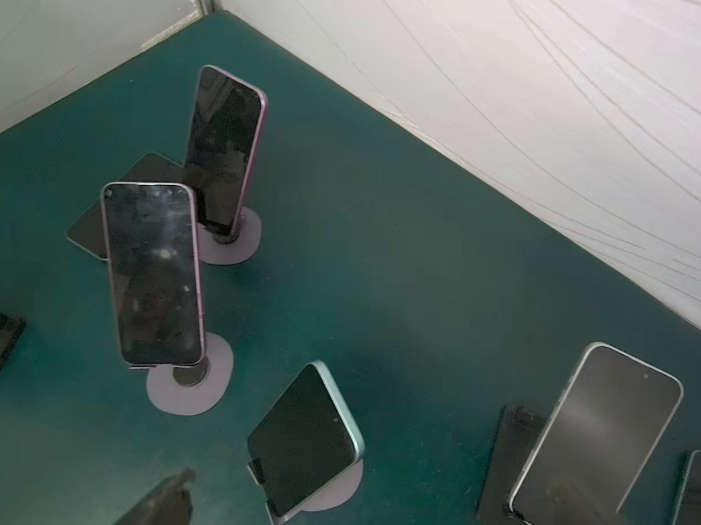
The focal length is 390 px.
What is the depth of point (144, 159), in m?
0.52
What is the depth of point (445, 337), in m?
0.45
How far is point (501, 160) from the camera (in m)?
0.53
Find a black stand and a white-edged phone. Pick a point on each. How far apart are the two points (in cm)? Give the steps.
Black stand: at (521, 424), depth: about 40.6 cm
White-edged phone: at (307, 438), depth: about 28.2 cm
Offset across the image: about 20.6 cm
Depth offset = 40.6 - 28.2 = 12.4 cm
Total distance = sqrt(offset across the image^2 + depth offset^2) = sqrt(20.6^2 + 12.4^2) = 24.0 cm
